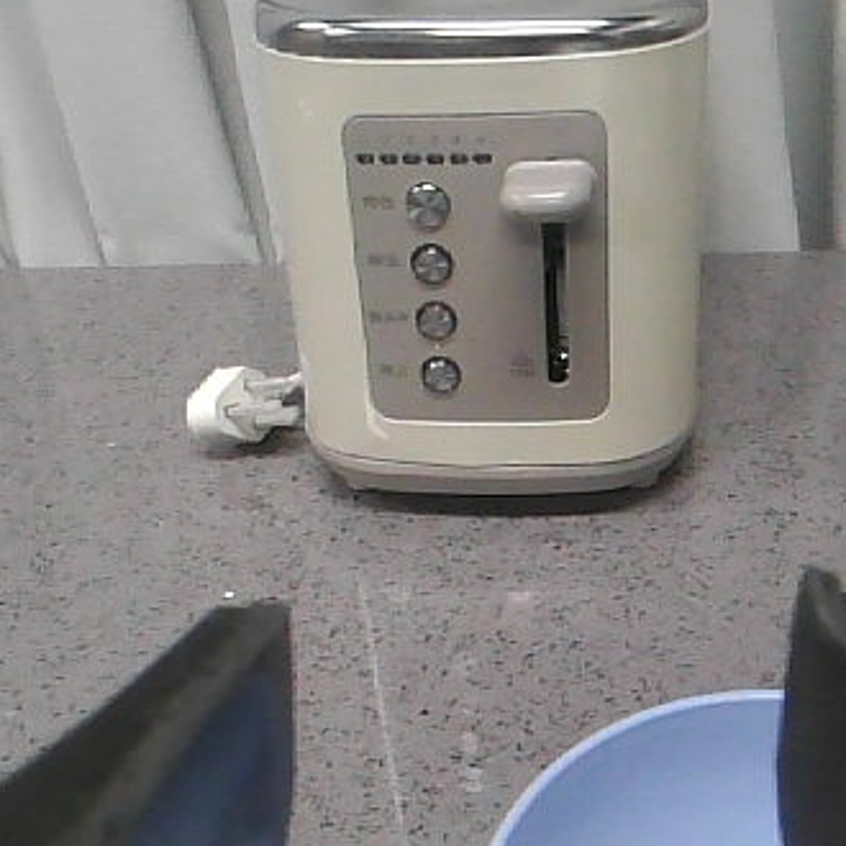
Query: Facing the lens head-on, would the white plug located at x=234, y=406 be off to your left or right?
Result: Right.
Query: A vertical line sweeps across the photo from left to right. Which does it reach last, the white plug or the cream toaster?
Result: The cream toaster.
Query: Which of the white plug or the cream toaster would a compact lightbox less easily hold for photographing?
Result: The cream toaster.
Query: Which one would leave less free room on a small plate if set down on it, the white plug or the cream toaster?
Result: The cream toaster.
